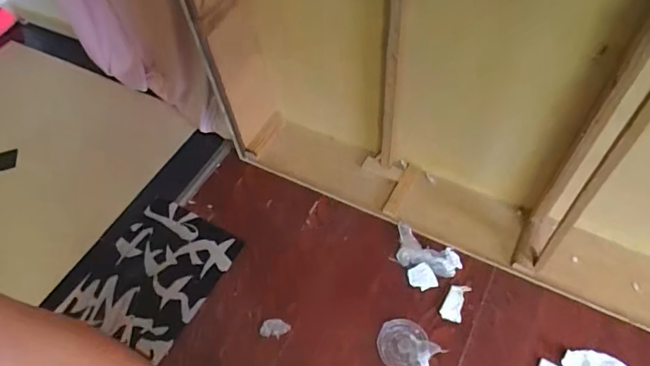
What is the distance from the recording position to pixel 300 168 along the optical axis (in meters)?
1.59

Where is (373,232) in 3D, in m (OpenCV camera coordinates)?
(0.159, 0.161, 1.494)

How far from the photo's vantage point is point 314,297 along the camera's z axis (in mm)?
1407

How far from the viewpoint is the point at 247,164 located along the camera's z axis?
5.339ft

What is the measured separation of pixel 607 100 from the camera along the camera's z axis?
0.97 meters

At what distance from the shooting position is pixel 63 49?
6.411 ft

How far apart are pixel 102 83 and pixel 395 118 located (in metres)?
1.27

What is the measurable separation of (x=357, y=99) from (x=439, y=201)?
18.29 inches

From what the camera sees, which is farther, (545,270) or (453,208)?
(453,208)

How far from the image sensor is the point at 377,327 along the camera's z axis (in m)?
1.31

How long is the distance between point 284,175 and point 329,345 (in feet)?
1.88

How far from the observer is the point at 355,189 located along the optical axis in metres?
1.52

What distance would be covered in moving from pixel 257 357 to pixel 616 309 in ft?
3.30

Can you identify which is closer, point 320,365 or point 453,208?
point 320,365

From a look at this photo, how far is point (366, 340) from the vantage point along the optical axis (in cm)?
129.1

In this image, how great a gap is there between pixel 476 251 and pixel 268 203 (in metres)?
0.69

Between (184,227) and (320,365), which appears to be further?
(184,227)

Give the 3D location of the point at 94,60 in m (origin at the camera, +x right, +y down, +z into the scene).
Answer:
(-0.946, -0.502, 1.868)

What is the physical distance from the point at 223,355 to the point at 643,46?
1.24 m

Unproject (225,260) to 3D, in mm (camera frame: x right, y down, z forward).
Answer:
(-314, 243, 1430)

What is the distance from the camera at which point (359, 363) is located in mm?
1267
